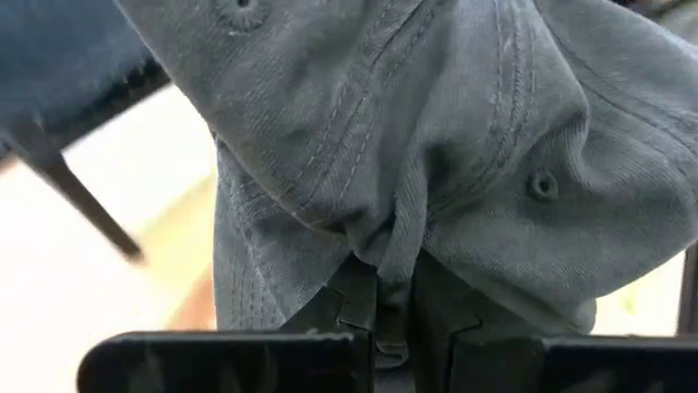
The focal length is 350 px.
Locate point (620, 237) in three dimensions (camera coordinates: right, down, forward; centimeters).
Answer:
(7.6, 1.1, 9.9)

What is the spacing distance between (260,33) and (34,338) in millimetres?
383

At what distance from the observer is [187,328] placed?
1.053ft

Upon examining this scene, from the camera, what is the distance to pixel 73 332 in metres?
0.32

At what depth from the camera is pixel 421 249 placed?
0.09 meters

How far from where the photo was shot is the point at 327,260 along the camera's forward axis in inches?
3.98

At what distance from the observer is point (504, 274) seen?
9.6cm

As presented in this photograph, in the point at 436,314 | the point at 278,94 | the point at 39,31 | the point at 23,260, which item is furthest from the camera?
the point at 23,260

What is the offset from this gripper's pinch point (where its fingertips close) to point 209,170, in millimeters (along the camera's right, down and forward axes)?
(-182, -54, 319)

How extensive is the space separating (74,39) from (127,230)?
0.20 m

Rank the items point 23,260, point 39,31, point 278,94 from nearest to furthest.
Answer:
point 278,94 → point 39,31 → point 23,260

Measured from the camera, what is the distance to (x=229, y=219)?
11.4cm

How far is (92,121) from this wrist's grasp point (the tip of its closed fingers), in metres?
0.27

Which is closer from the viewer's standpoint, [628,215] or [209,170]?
[628,215]

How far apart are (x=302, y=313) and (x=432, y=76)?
64 mm

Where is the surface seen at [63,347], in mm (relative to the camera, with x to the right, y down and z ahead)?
(-253, 130, 307)

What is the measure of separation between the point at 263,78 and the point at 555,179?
0.08m

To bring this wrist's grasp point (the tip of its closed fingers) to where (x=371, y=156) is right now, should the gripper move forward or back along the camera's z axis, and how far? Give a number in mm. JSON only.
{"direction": "back", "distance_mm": 23}

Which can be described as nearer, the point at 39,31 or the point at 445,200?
the point at 445,200

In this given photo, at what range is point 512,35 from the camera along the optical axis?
8.6 centimetres

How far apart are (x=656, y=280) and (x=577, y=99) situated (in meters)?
0.39

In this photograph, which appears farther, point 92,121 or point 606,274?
point 92,121

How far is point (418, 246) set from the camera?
0.08 m

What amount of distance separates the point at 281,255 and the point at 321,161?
0.113 feet

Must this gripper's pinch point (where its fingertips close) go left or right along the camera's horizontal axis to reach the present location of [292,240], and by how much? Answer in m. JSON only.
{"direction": "left", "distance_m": 0.027}

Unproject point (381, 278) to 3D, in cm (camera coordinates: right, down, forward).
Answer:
(0.7, 1.9, 8.4)

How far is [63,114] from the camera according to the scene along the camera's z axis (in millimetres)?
249
